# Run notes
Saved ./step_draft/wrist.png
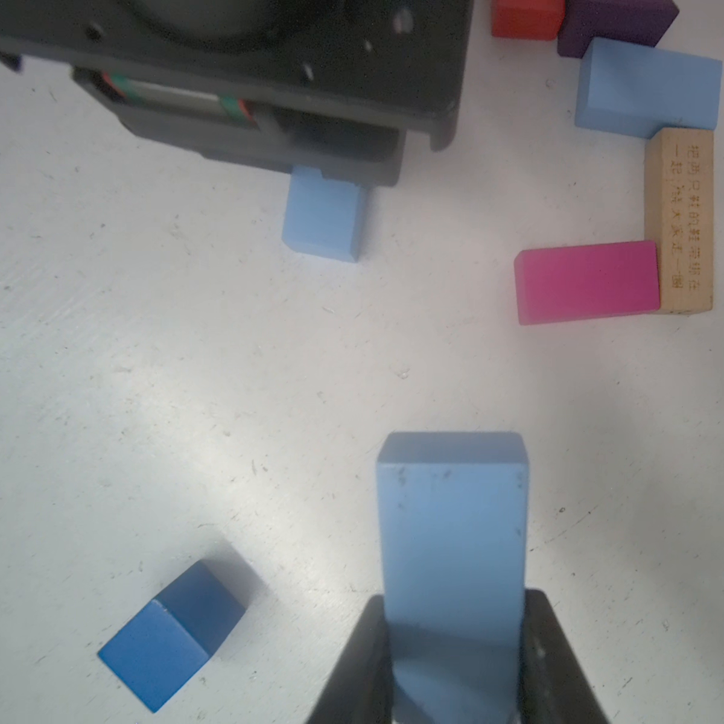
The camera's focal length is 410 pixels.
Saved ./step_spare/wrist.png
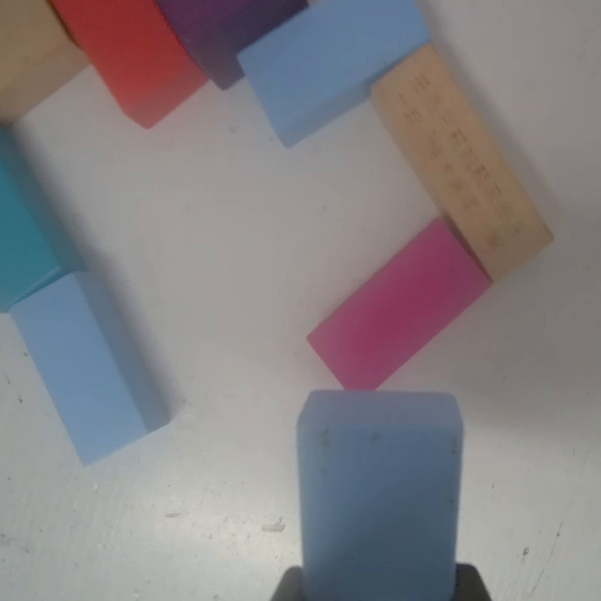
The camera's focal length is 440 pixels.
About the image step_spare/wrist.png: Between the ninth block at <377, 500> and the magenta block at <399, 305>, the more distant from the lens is the magenta block.
